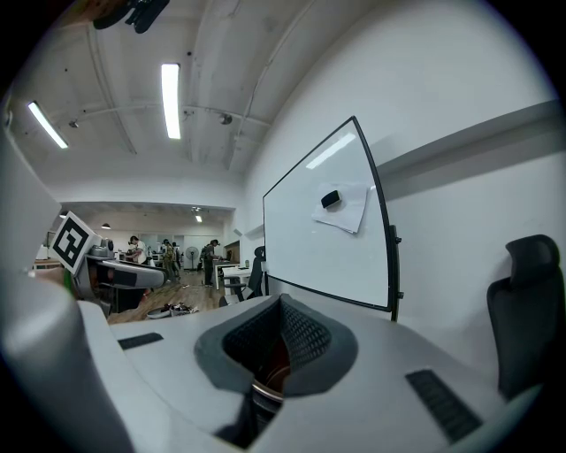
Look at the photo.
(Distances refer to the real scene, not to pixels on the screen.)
(1) How much is the distance from the spot at pixel (228,257) to the spot at pixel (198,188)?
Solution: 235 cm
(2) Distance of the spot at pixel (196,288) from the lens?
Solution: 323 cm
(3) The spot at pixel (197,218) is how far from the camera?
Solution: 400 cm
(4) How far into the scene is the spot at pixel (376,229), counting from the camera?
Solution: 46 cm
(5) Estimate the camera's range to the spot at pixel (351,303).
Solution: 53 cm
(6) is the spot at pixel (198,188) further away than 500 cm from cam
(Y/N)
Solution: N
(7) is the camera less than 51 cm away from the spot at pixel (294,160)
(Y/N)
Solution: N
